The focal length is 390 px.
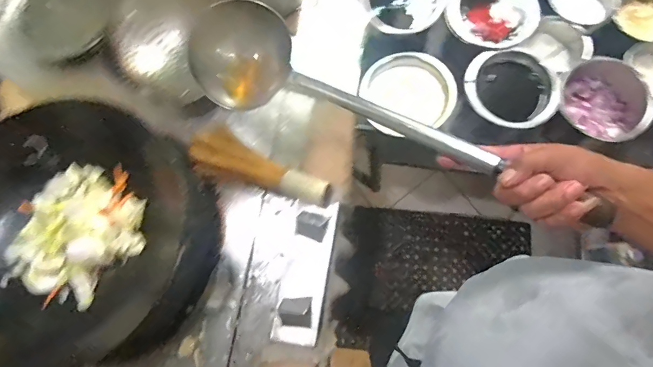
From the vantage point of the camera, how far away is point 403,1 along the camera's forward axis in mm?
785

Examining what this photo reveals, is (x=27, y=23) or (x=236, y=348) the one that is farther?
(x=27, y=23)

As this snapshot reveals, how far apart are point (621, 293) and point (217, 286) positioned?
2.162 ft

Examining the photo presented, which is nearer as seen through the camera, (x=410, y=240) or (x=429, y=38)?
(x=429, y=38)

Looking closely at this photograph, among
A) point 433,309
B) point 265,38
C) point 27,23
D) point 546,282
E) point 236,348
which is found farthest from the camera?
point 27,23

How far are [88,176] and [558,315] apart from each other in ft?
2.457

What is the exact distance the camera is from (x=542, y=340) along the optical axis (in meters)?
0.299

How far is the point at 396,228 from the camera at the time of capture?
142.1cm

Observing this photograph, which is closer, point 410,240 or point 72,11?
point 72,11

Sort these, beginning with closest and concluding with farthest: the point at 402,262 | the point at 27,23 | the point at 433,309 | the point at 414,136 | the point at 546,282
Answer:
the point at 546,282
the point at 414,136
the point at 433,309
the point at 27,23
the point at 402,262

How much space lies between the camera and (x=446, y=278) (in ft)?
4.450

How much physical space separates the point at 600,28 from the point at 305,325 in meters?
0.747

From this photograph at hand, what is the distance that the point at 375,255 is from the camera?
4.543 feet

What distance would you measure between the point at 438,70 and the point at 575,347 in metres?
0.579

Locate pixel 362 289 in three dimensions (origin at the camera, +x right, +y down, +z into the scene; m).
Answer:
(0.127, 0.367, 1.374)

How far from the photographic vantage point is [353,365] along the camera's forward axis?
1328 millimetres

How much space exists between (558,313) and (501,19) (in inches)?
23.32

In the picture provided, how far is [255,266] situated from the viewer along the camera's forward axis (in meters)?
0.796

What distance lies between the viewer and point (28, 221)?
0.733 metres

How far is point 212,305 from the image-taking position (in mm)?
762

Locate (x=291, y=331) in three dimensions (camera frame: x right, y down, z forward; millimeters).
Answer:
(-59, 254, 692)

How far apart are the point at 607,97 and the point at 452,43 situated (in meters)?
0.307

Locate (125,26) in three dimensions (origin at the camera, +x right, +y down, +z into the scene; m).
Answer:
(-0.390, -0.307, 0.779)
